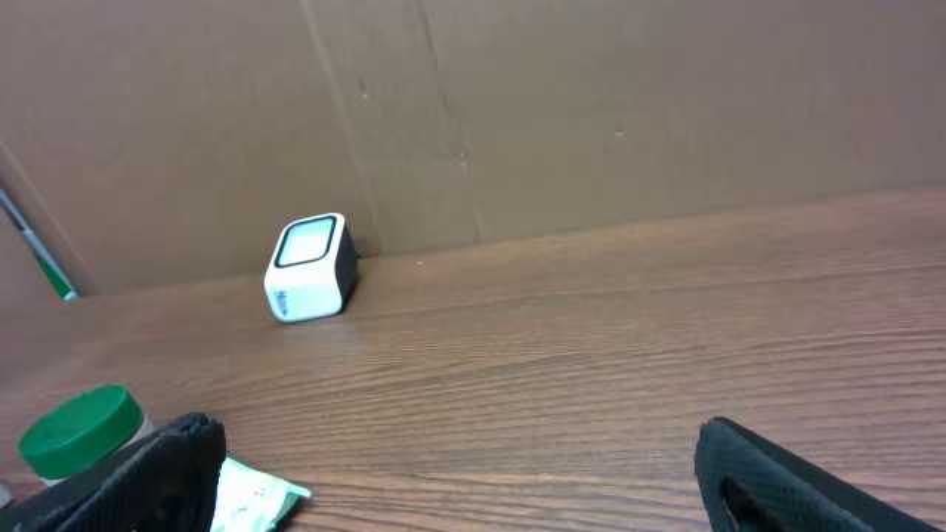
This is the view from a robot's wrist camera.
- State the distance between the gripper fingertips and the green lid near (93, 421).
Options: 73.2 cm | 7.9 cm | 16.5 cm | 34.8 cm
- 34.8 cm
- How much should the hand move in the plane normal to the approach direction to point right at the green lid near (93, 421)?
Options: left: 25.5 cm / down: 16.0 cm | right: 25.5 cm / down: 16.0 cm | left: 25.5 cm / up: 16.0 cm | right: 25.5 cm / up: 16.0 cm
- left: 25.5 cm / down: 16.0 cm
